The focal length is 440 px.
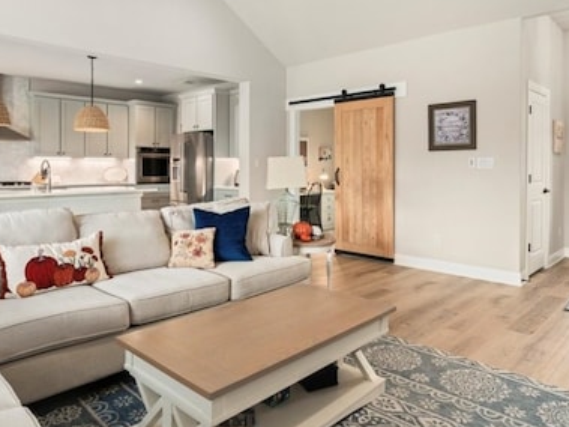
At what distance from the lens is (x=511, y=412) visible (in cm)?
223

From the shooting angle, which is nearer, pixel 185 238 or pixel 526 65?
pixel 185 238

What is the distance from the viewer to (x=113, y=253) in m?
2.97

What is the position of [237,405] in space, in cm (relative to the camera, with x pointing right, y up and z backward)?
(-17, -67, -164)

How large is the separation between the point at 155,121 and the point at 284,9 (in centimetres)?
348

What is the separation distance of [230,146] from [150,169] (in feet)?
5.41

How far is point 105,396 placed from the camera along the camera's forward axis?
2396 millimetres

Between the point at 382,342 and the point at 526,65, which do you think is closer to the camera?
the point at 382,342

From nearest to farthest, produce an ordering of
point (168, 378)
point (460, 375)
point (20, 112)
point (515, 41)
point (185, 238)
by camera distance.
point (168, 378), point (460, 375), point (185, 238), point (515, 41), point (20, 112)

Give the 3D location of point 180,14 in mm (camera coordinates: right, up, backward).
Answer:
(-1176, 2268, -4818)

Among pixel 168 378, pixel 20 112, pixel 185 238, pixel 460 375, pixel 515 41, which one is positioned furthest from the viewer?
pixel 20 112

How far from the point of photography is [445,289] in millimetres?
4263

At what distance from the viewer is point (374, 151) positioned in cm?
536

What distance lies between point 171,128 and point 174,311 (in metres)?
5.77

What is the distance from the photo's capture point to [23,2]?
368 centimetres

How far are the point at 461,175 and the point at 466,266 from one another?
38.2 inches

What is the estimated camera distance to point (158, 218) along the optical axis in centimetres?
334

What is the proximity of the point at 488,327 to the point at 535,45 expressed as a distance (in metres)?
3.15

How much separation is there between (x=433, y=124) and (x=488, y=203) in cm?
105

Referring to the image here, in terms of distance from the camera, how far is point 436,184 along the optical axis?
488 centimetres

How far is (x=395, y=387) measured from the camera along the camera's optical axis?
2461 mm

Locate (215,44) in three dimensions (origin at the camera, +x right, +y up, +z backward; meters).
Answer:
(-0.84, 2.08, -5.22)
